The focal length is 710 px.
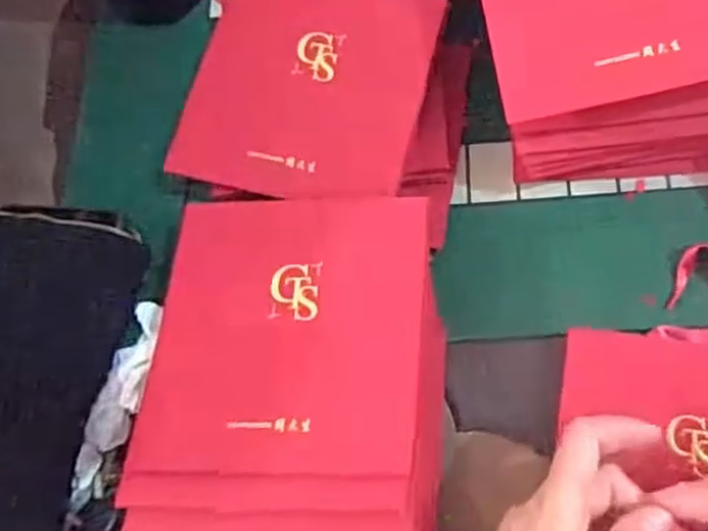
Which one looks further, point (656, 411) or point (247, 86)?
point (247, 86)

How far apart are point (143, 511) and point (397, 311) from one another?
0.15m

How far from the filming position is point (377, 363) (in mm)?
374

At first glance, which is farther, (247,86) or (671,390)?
(247,86)

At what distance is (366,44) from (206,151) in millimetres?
112

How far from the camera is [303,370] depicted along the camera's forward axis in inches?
15.18

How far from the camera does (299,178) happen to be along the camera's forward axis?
1.386 ft

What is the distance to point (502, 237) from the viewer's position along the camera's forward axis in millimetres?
425

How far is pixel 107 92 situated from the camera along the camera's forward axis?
19.69 inches

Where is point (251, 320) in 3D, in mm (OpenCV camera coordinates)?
(-49, 25, 400)

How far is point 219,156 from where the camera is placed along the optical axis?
436 millimetres

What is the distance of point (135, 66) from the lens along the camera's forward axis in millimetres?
499

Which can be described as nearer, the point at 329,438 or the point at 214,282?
the point at 329,438

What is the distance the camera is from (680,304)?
15.00 inches

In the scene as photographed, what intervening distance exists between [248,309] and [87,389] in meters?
0.11

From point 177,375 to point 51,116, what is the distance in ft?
0.72

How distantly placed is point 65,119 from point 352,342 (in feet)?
0.86

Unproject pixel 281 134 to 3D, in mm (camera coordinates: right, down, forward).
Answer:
(-41, -80, 431)

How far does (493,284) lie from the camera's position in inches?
16.45

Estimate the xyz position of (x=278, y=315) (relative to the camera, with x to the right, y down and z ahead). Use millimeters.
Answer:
(-36, 23, 398)

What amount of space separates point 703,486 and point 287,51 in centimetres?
32.6
